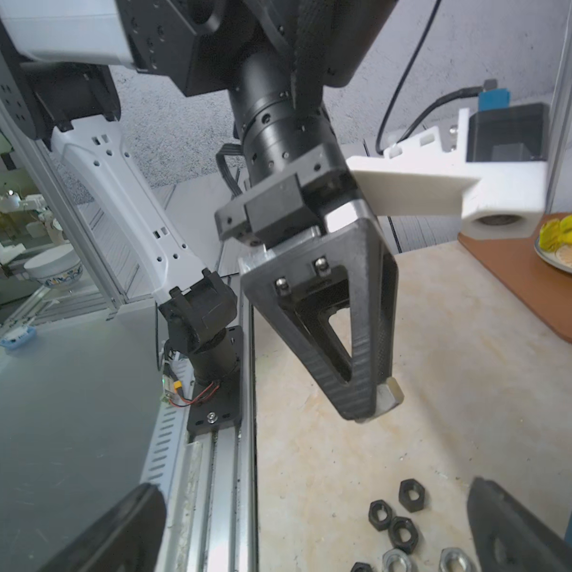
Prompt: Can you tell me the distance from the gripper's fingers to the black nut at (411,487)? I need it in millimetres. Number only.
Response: 261

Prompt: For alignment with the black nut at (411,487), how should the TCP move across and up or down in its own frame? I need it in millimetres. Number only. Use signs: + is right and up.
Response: (89, -199)

